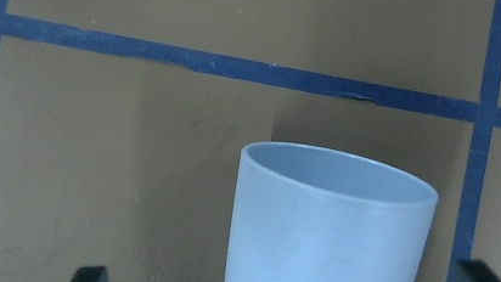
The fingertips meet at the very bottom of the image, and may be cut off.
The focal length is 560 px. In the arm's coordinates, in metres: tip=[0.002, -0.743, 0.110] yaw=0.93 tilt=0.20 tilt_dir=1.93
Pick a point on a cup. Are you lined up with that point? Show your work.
Cup: at (331, 229)
Going straight down, the gripper lands at: (255, 239)
Gap right in the picture ≈ 0.024 m
Gap up in the picture ≈ 0.006 m
Picture right, in the arm's axes = (cos(yaw), sin(yaw)) = (cos(0.93), sin(0.93)) = (0.598, 0.802)
Picture up, in the arm's axes = (-sin(yaw), cos(yaw)) = (-0.802, 0.598)
Move = gap right × picture right + gap up × picture up = 0.024 × (0.598, 0.802) + 0.006 × (-0.802, 0.598) = (0.010, 0.023) m
Target = tip + move = (0.002, -0.743) + (0.010, 0.023) = (0.012, -0.720) m
Distance to move = √(0.010² + 0.023²) = 0.025 m
Lined up (within 0.02 m)? 0.025 ≥ 0.02, so no
